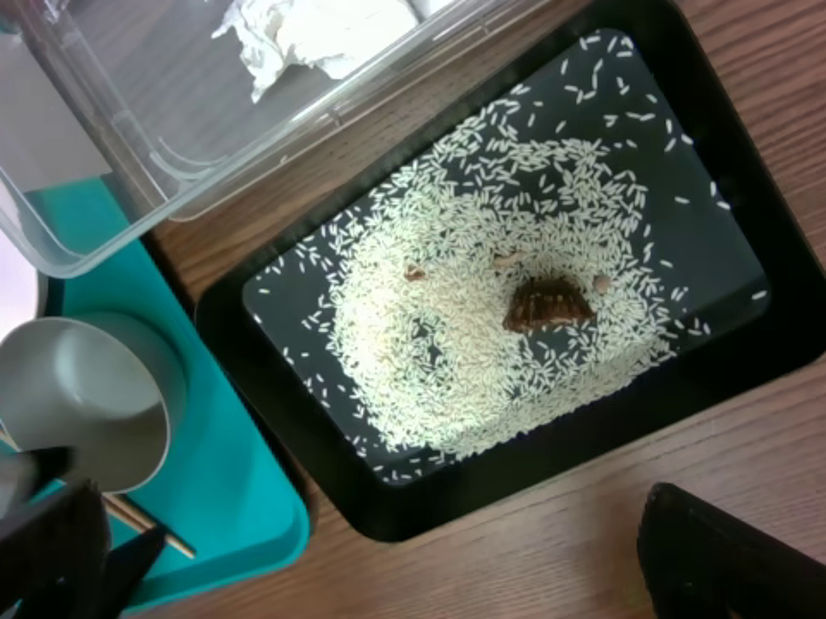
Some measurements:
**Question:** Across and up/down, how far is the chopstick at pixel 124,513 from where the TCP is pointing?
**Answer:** left 185 mm; down 240 mm

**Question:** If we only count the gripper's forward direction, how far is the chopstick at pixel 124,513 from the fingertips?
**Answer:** 239 mm

